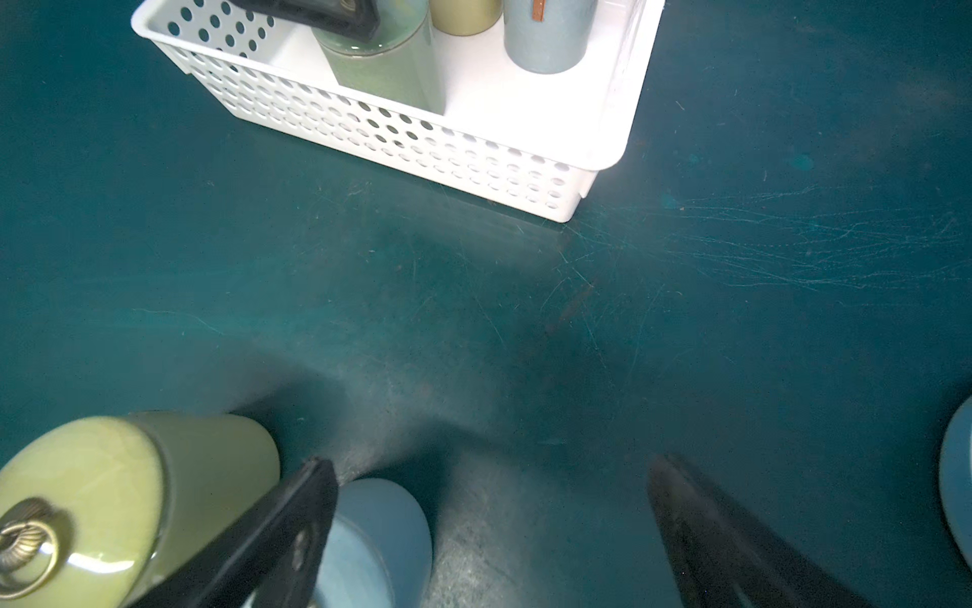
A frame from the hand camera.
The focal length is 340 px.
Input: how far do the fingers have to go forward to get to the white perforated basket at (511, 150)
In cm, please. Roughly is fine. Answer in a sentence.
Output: The approach-axis offset between the TCP and the white perforated basket at (511, 150) is 17 centimetres.
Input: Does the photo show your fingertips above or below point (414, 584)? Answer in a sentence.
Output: In the photo, the fingertips are above point (414, 584).
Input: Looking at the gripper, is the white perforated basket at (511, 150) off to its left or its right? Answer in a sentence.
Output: From the hand's current position, the white perforated basket at (511, 150) is to the right.
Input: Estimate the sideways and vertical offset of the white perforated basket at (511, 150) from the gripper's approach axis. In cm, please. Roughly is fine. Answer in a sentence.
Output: The gripper should go 1 centimetre to the right and 7 centimetres up.
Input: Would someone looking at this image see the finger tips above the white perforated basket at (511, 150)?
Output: No.
